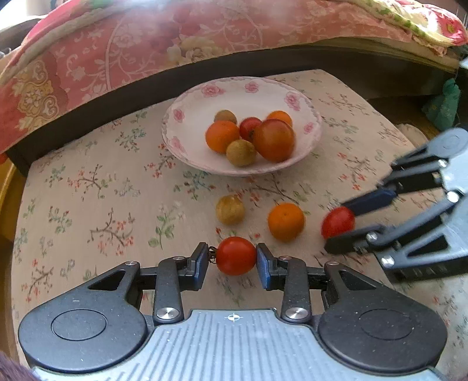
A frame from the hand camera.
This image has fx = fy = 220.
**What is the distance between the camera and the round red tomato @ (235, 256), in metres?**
Estimated at 0.138m.

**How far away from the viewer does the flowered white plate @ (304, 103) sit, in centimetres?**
Its depth is about 24.3cm.

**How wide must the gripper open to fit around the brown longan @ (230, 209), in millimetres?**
My estimate is 25mm.

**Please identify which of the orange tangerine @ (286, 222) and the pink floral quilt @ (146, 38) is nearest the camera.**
It's the orange tangerine.

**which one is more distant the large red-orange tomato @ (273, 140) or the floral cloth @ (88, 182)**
The floral cloth sits farther back.

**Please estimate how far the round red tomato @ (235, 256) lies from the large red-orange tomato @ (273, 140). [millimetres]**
110mm or so.

